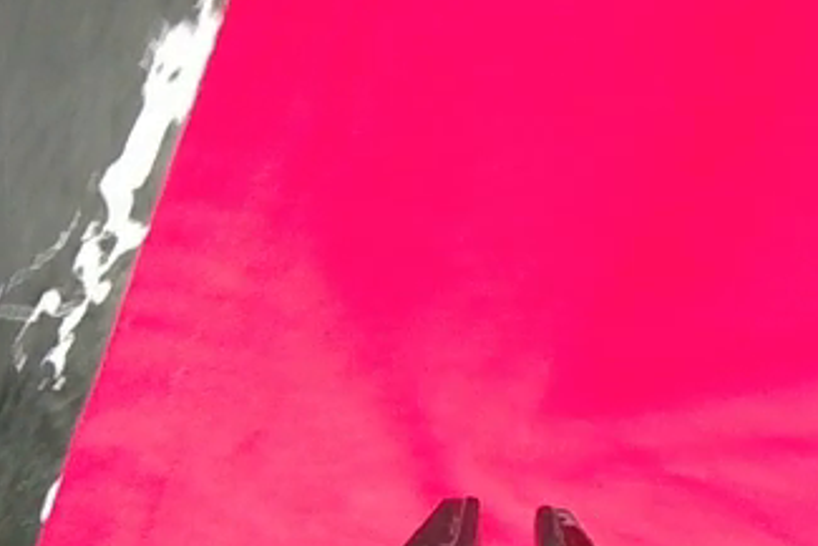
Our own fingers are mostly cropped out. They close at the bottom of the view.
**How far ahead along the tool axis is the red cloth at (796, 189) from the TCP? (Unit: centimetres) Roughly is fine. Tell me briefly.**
7 centimeters ahead.

